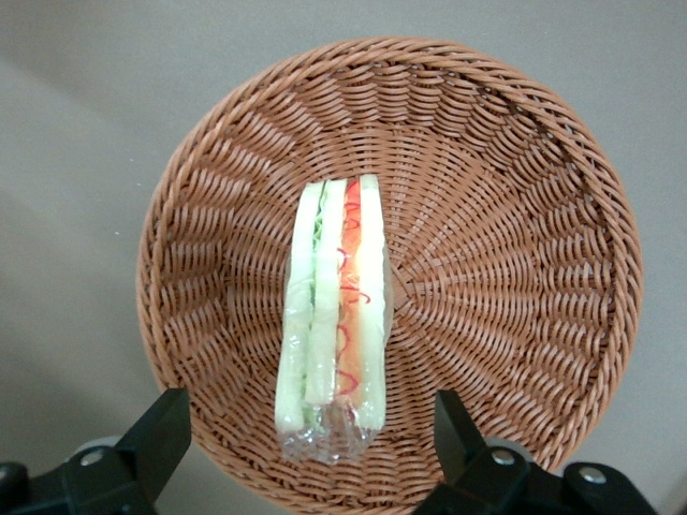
the basket at x=515, y=268 z-depth - 0.277 m
the point at x=302, y=317 or the point at x=555, y=466 in front - the point at x=302, y=317
camera-to-sandwich at x=331, y=322 distance - 0.195 m
